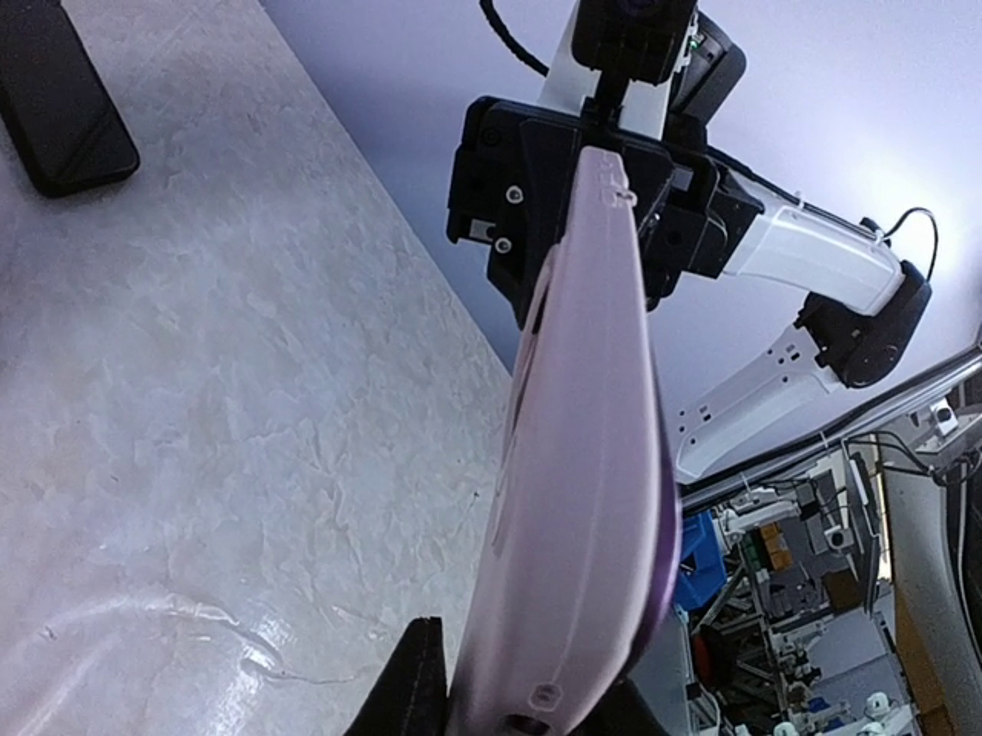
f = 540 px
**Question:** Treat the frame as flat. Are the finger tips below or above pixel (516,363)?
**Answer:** below

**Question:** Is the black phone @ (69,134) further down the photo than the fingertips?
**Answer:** no

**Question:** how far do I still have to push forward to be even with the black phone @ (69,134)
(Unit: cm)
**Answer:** 17.9cm

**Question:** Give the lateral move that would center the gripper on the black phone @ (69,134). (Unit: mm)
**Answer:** left by 225mm

